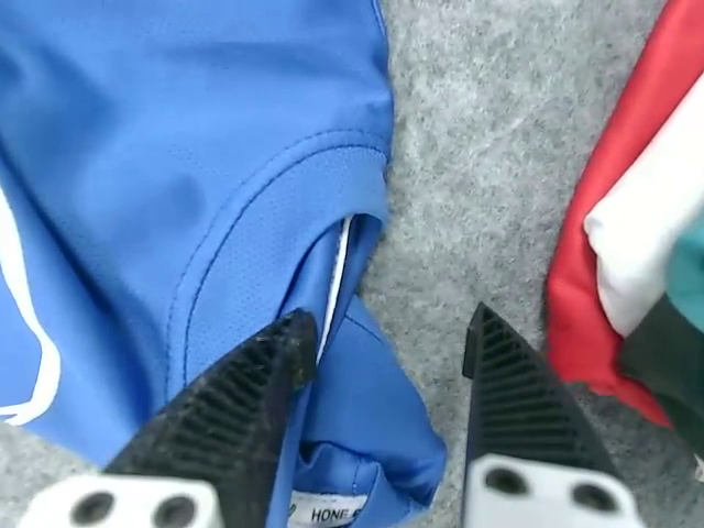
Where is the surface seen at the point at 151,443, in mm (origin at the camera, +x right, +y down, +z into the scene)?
(-33, 32, 86)

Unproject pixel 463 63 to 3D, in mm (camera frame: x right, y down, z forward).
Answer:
(34, -57, 146)

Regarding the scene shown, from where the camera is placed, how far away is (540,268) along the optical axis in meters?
0.162

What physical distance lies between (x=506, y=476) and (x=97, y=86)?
135 mm

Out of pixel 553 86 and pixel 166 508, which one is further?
pixel 553 86

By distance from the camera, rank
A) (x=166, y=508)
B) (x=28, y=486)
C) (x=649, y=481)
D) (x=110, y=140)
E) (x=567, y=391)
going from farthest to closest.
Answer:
(x=649, y=481) > (x=28, y=486) > (x=110, y=140) > (x=567, y=391) > (x=166, y=508)

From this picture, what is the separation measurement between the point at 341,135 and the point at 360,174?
0.012 metres

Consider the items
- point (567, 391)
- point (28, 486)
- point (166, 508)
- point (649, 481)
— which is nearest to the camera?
point (166, 508)

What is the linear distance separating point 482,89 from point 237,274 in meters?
0.089

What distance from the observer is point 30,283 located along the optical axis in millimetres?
137

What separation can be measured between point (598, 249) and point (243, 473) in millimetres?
109

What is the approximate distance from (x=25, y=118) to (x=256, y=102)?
6.2cm

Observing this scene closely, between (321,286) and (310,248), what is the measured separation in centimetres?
1.1

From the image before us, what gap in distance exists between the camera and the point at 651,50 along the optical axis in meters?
0.145

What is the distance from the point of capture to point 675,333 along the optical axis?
0.115 metres

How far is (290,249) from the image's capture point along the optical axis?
13.6 centimetres

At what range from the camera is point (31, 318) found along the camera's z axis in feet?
0.455

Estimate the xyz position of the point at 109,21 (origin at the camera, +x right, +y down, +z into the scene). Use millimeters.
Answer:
(-62, -62, 132)

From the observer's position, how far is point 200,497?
0.073 metres

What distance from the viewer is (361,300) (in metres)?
0.157

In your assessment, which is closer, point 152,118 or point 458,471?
point 152,118

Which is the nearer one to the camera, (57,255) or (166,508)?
(166,508)

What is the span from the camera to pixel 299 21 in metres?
0.136
